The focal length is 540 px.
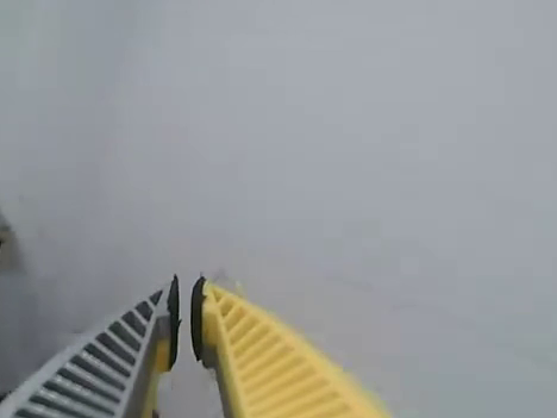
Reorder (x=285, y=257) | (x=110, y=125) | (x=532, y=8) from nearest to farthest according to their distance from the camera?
(x=532, y=8)
(x=285, y=257)
(x=110, y=125)

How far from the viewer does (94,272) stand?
0.901 metres

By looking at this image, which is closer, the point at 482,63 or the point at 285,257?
the point at 482,63

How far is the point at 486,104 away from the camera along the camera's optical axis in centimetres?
50.1

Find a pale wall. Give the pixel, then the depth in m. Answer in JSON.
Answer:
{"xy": [367, 94], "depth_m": 0.587}

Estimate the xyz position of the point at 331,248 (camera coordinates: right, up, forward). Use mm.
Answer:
(57, -43, 597)

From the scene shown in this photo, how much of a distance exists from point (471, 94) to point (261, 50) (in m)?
0.295

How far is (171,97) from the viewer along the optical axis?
0.816 meters

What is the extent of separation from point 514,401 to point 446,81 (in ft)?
0.940

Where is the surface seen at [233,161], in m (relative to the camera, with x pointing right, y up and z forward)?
(-0.059, 0.063, 0.713)

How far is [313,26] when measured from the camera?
0.647m

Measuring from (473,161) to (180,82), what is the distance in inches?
18.39

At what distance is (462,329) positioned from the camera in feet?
1.625

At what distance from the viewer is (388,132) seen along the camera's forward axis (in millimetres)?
565

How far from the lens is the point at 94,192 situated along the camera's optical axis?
935mm

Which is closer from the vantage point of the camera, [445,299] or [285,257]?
[445,299]

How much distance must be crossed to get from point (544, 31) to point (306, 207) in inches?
11.24

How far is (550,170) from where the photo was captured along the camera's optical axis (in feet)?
1.514
